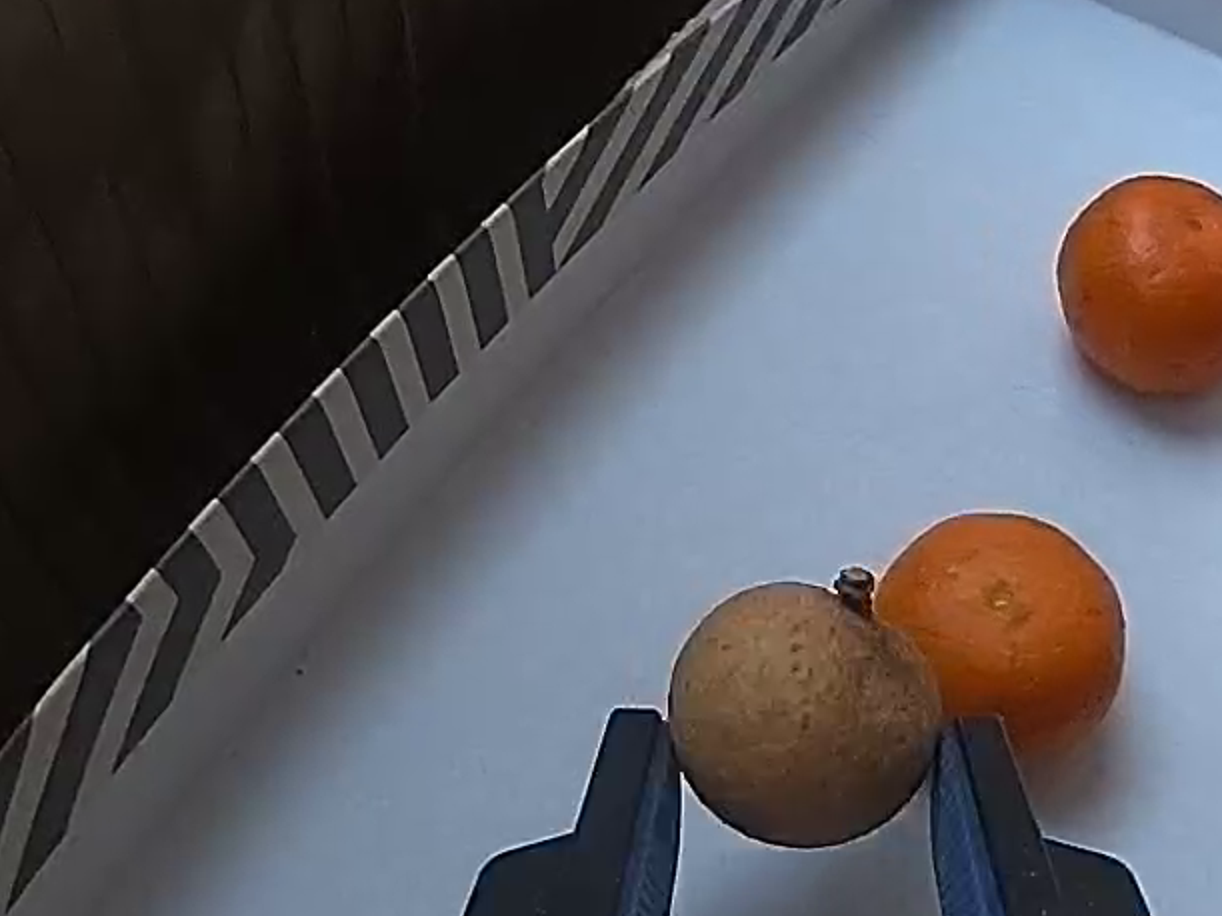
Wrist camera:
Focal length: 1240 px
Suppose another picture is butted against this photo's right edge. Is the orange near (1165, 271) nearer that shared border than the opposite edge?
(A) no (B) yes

B

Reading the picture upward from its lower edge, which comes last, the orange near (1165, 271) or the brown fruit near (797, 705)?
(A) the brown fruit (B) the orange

B

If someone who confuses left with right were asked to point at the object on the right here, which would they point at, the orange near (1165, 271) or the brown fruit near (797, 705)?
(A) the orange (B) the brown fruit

B

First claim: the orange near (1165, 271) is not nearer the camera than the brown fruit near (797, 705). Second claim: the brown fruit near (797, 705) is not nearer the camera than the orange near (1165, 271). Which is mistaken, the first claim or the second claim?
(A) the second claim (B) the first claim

A

